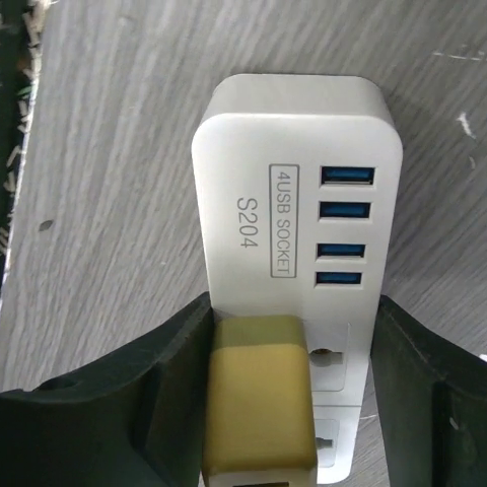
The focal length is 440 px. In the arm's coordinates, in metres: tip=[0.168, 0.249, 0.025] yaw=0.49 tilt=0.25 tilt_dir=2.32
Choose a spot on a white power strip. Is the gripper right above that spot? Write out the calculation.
White power strip: at (296, 149)
Spot straight below the gripper: (293, 302)
Offset right in the picture: about 0.003 m
Offset up in the picture: about 0.062 m
Picture right, in the arm's axes = (cos(yaw), sin(yaw)) = (cos(0.49), sin(0.49)) = (0.882, 0.471)
Picture up, in the arm's axes = (-sin(yaw), cos(yaw)) = (-0.471, 0.882)
Move = offset right * picture right + offset up * picture up = 0.003 * (0.882, 0.471) + 0.062 * (-0.471, 0.882) = (-0.027, 0.056) m
Target = tip + move = (0.168, 0.249) + (-0.027, 0.056) = (0.141, 0.305) m
Length of the move = sqrt((-0.027)^2 + 0.056^2) = 0.062 m
Lined up (within 0.02 m)? 0.062 >= 0.02, so no
